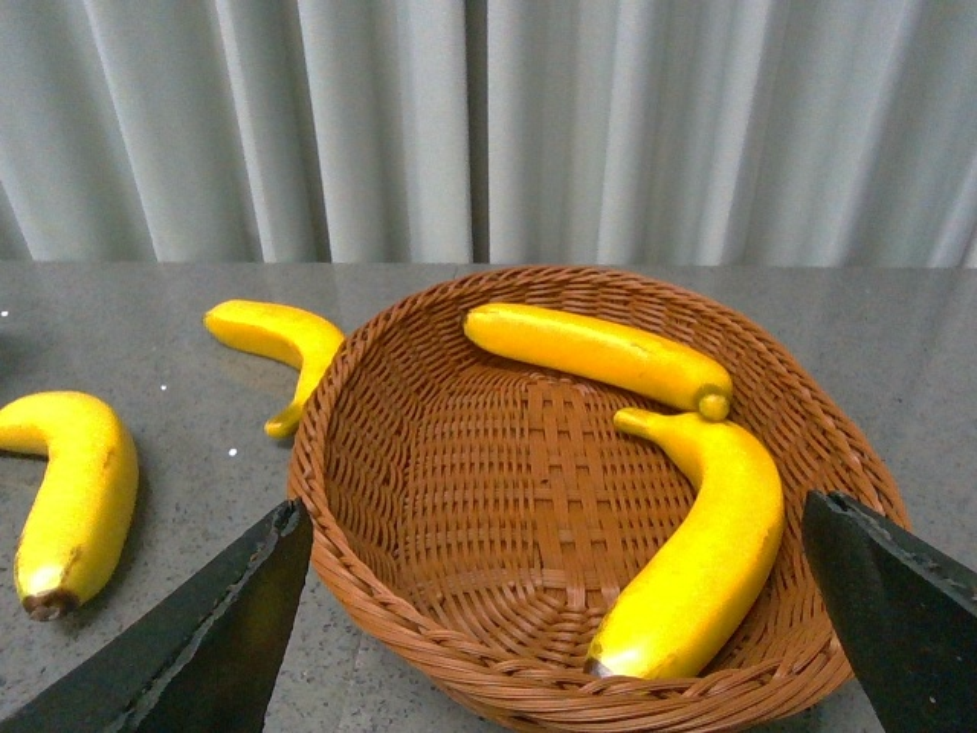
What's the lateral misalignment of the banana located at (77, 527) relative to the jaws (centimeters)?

Left 19 centimeters.

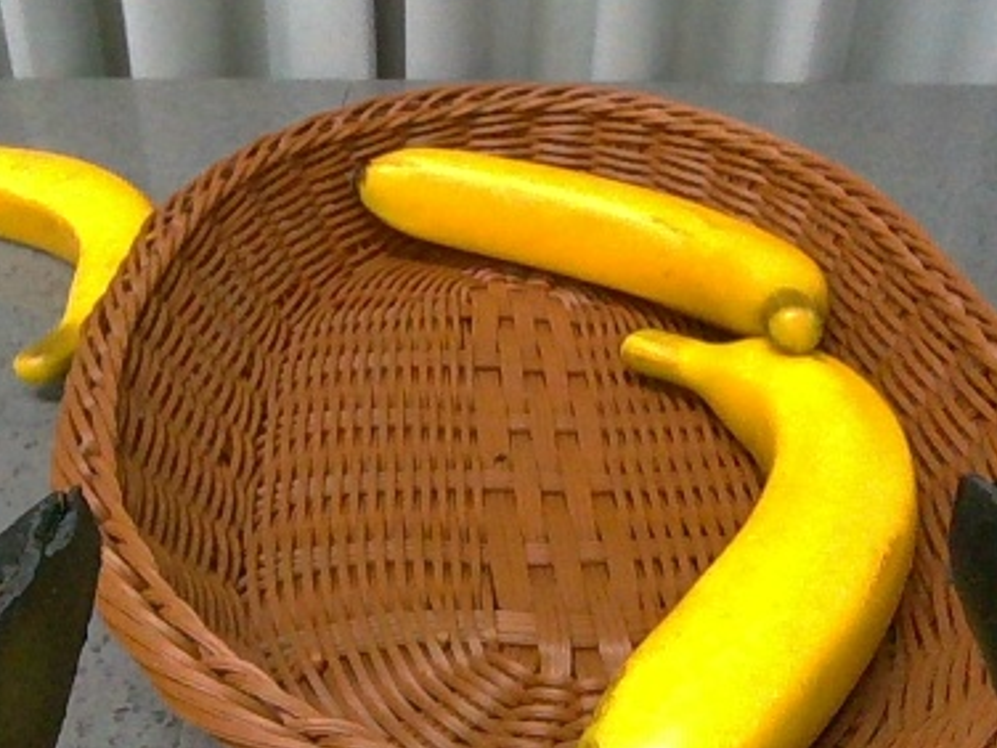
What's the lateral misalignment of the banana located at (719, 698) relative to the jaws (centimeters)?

Right 6 centimeters.

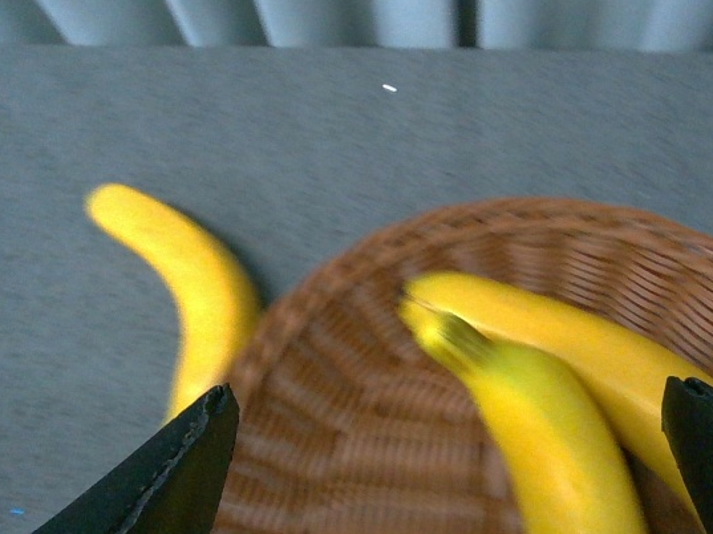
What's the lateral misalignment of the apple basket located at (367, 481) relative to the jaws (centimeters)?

Left 2 centimeters.

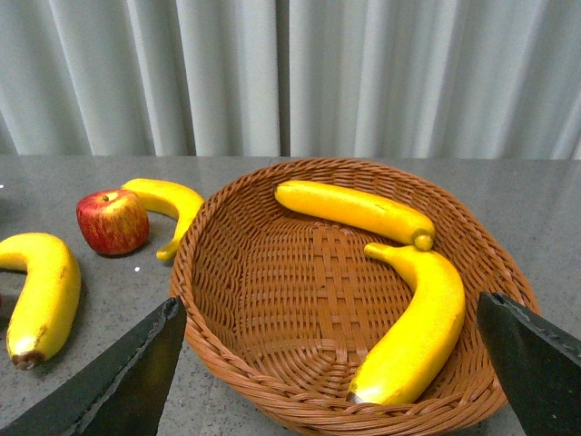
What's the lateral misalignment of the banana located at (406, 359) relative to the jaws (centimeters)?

Right 6 centimeters.

